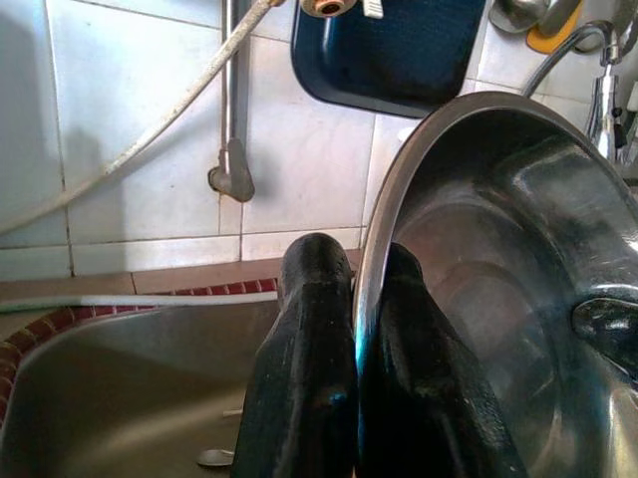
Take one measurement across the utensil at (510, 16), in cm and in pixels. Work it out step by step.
True size ≈ 8.4 cm
Endpoints: (488, 16), (543, 16)
Apparent size = 543 - 488 = 55 px
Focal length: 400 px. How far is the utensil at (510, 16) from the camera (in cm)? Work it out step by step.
Distance = focal length · true size / apparent size = 400 · 8.4 / 55 = 61.1 cm
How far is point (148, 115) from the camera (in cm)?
41.8
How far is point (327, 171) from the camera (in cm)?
55.3
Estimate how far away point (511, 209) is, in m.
0.17
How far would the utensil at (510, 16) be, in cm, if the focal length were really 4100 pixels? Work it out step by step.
Distance = focal length · true size / apparent size = 4100 · 8.4 / 55 = 626.2 cm
